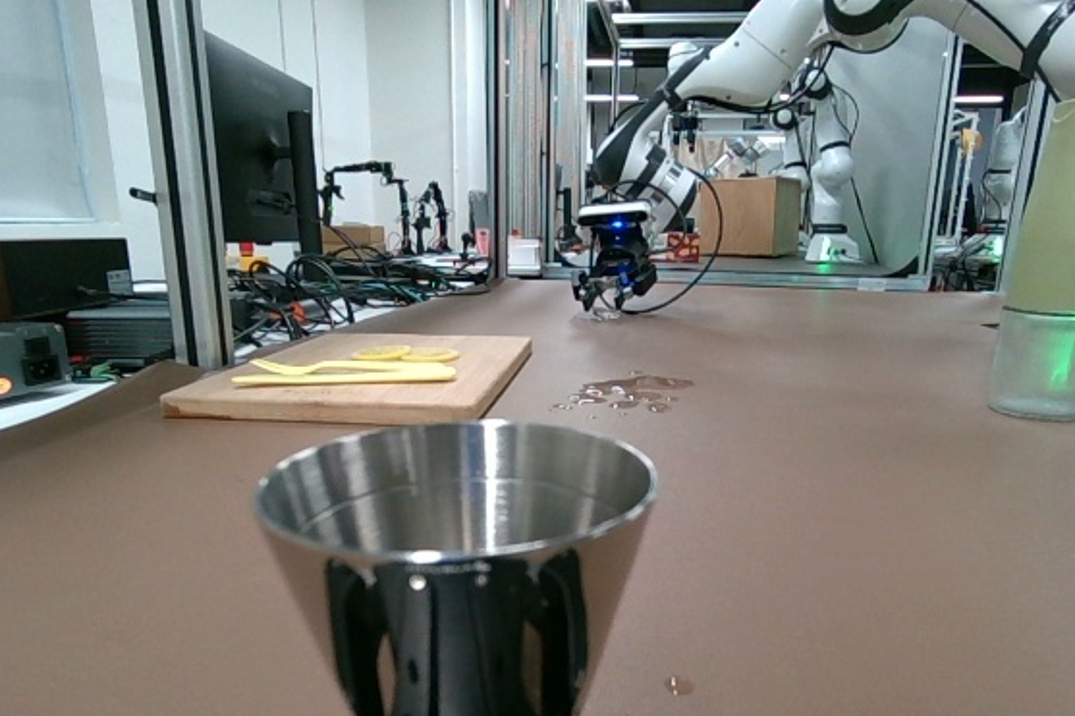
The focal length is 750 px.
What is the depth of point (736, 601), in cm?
30.2
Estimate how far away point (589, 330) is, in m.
1.019
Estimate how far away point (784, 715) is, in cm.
23.3
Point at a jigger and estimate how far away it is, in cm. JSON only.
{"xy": [456, 556], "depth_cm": 7.0}
